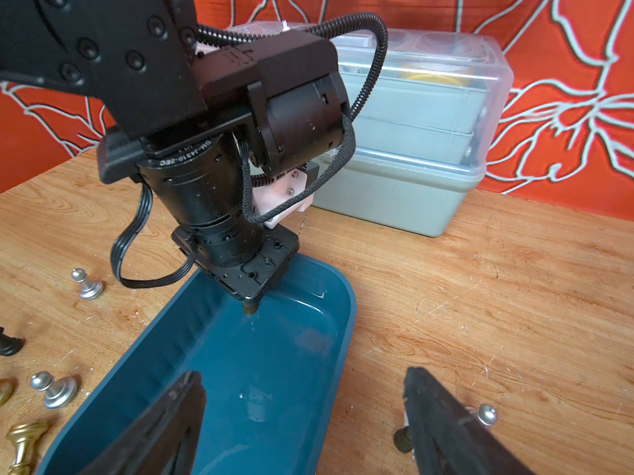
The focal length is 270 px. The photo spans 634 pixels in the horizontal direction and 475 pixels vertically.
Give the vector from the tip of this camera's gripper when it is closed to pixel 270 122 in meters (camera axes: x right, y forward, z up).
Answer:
(-0.023, 0.057, 0.112)

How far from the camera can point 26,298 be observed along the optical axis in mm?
317

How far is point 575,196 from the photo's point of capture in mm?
481

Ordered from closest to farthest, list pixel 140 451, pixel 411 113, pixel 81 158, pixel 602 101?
pixel 140 451 < pixel 411 113 < pixel 602 101 < pixel 81 158

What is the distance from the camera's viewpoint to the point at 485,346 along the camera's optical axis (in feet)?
0.982

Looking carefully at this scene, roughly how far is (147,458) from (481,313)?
1.160ft

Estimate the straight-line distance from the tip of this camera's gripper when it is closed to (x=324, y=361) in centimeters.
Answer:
19.3

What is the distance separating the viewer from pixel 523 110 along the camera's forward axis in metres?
0.442

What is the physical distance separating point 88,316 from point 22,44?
31.4 centimetres

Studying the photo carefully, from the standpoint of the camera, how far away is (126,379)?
0.695 feet

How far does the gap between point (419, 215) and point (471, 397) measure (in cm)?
20.8

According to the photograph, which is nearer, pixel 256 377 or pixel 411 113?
pixel 256 377

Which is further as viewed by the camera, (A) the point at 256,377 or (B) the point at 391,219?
(B) the point at 391,219

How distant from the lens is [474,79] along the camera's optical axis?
282 millimetres

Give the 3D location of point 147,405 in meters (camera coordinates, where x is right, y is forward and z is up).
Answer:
(-0.154, 0.237, -0.142)

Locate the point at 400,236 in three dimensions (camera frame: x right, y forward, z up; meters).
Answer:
(0.126, 0.412, 0.002)

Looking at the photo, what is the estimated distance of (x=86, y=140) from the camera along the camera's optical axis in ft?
2.096

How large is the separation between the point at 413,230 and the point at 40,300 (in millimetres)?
503

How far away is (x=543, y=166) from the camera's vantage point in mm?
476

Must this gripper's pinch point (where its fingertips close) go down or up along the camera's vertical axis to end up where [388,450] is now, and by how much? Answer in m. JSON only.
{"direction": "down", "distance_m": 0.118}

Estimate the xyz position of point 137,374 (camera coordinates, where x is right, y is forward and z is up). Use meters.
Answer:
(-0.153, 0.222, -0.109)

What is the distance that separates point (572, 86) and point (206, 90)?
20.79 inches

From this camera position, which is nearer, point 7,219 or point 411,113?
point 411,113

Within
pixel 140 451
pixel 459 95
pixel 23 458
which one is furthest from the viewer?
pixel 459 95

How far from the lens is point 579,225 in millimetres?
442

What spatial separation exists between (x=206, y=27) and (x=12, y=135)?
0.684 meters

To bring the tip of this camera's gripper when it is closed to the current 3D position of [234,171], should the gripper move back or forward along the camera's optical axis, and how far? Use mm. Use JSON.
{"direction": "forward", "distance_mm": 67}
